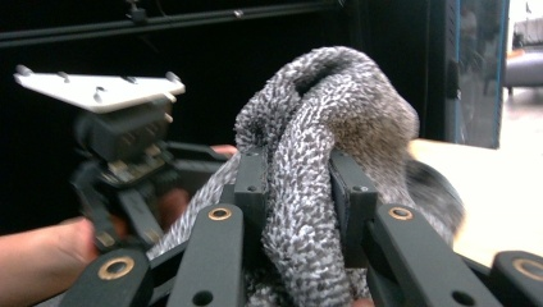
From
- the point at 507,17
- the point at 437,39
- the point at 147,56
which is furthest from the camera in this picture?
the point at 507,17

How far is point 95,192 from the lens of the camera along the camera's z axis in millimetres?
167

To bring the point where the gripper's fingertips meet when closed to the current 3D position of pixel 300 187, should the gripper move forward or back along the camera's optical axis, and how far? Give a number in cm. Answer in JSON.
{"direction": "back", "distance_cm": 3.3}

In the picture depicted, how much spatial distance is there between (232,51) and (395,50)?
30.04 inches

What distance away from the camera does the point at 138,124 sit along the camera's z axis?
17.3 centimetres

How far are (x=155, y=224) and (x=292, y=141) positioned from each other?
105 mm

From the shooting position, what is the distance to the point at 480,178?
0.377m

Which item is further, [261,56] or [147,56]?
[261,56]

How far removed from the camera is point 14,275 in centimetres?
24.6

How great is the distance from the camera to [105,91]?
0.536ft

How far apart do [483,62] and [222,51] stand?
1.365m

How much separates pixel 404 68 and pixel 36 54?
1.397m

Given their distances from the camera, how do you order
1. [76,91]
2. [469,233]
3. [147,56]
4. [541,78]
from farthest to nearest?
[541,78] → [147,56] → [469,233] → [76,91]

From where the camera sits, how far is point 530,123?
2.069 m

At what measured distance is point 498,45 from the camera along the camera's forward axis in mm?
1474

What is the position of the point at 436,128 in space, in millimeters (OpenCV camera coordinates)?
(788, -118, 1320)

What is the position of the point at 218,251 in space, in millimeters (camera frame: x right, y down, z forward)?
(-11, 21, 59)

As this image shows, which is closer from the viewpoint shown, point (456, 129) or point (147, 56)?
point (147, 56)

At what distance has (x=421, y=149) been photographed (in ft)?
1.675

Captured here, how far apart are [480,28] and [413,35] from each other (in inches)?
17.43

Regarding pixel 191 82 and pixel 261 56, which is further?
pixel 261 56

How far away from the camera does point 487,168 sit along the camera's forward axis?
399mm

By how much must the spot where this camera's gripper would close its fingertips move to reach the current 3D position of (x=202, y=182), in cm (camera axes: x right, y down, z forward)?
(-5.8, 1.5, 9.0)

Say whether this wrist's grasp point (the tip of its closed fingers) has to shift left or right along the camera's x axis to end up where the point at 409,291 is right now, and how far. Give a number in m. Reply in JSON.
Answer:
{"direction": "right", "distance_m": 0.017}

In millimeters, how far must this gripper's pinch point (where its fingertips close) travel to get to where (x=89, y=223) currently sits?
123

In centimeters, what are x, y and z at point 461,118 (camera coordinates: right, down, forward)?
(100.7, -18.5, 145.8)

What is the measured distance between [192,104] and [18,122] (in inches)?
19.95
